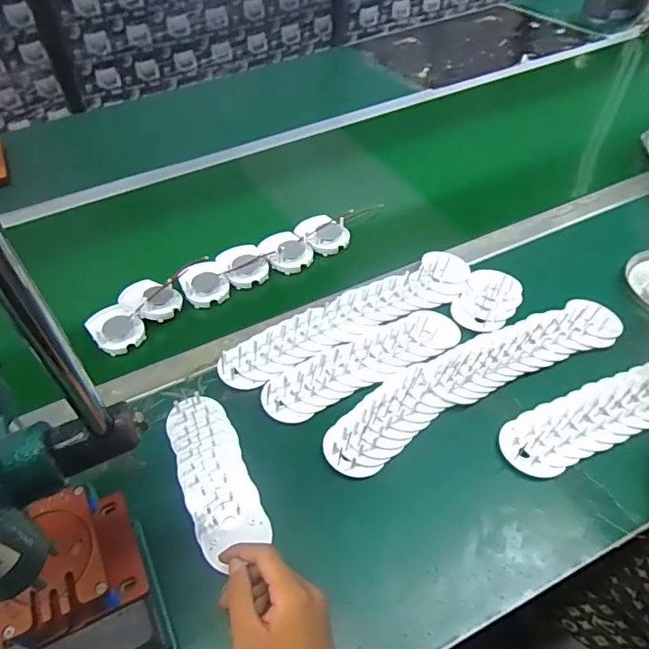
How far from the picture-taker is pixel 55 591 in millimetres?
305

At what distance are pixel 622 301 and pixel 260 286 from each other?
1.488ft

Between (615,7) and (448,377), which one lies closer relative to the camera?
(448,377)

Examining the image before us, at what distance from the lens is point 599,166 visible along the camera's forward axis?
151.3 centimetres

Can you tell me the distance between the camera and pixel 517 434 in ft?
1.655

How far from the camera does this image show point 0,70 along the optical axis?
159.9cm

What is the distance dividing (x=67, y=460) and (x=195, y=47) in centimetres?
223.8

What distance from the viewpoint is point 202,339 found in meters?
0.648

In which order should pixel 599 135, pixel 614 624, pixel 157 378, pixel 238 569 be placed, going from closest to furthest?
1. pixel 238 569
2. pixel 157 378
3. pixel 614 624
4. pixel 599 135

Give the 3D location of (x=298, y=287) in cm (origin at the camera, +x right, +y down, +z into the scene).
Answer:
(-4.2, -5.1, 73.0)

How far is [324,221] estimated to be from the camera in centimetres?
74.4

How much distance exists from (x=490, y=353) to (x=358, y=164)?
0.534 metres

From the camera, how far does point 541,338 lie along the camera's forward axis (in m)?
0.586

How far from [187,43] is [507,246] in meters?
1.855

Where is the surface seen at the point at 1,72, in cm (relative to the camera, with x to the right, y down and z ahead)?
(-109.5, -84.8, 160.5)

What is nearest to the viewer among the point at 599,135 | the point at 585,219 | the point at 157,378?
the point at 157,378

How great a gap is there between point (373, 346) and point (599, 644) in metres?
0.490

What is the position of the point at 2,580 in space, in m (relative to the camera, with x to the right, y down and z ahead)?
(-0.164, 0.130, 0.228)

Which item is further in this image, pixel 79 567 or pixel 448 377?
pixel 448 377

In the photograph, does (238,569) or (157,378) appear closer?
(238,569)

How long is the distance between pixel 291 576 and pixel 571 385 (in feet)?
1.220

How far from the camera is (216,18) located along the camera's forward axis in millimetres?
2043

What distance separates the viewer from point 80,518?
33.5 centimetres
